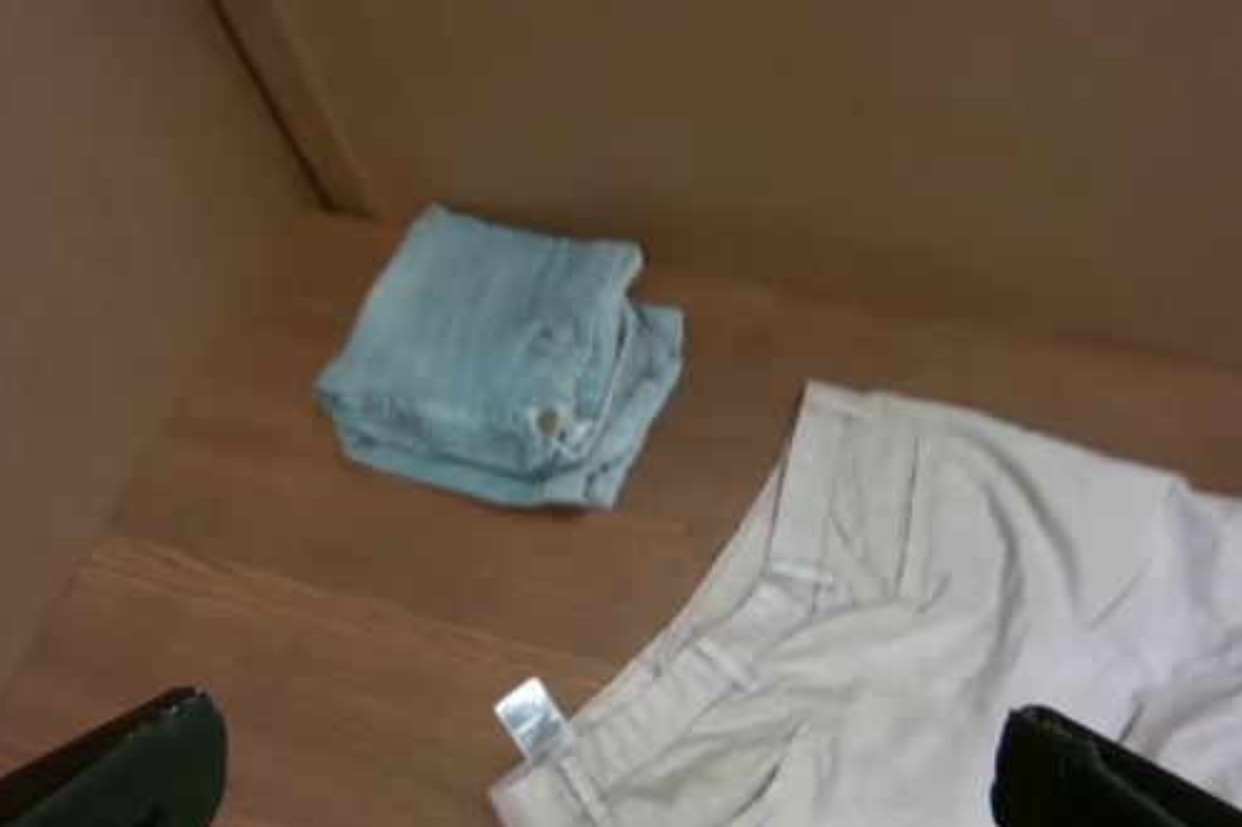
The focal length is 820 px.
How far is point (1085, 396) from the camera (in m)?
0.670
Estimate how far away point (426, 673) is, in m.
0.592
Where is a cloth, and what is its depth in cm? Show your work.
Pixel: (503, 373)
Endpoints: (361, 316), (662, 400)
Size in the image = √((662 − 361)² + (400 − 316)²) = 313 px
Real size ≈ 27.4 cm
Distance from the camera = focal length × real size / size in the image = 820 × 27.4 / 313 = 71.8 cm
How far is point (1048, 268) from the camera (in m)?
0.641
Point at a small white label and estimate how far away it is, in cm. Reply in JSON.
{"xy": [531, 718], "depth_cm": 57.1}
